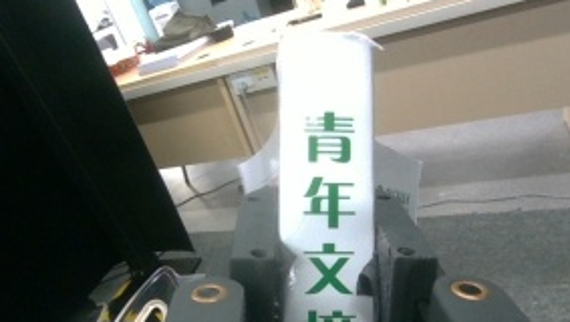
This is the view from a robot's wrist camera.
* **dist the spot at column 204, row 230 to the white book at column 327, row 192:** 1.99 meters
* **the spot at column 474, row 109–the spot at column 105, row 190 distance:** 1.26 meters
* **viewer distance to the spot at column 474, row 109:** 1.42 meters
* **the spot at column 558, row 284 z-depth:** 1.18 meters
